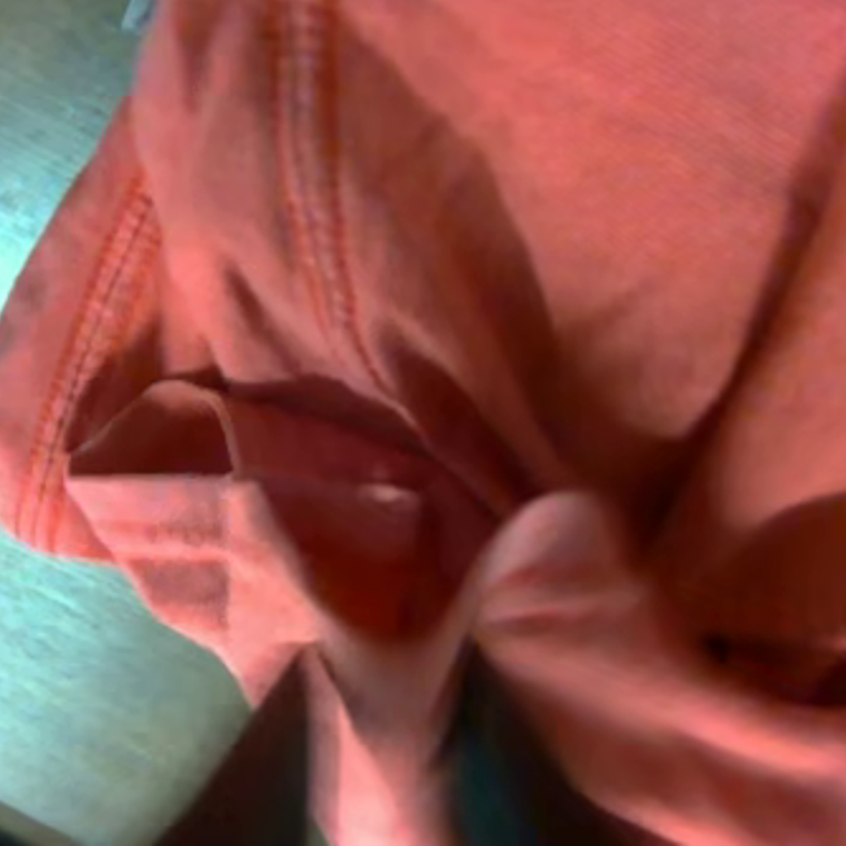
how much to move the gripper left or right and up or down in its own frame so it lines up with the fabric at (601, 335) 3.4 centimetres to the right and 2.1 centimetres up
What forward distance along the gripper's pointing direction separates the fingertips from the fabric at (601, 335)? 5.5 centimetres
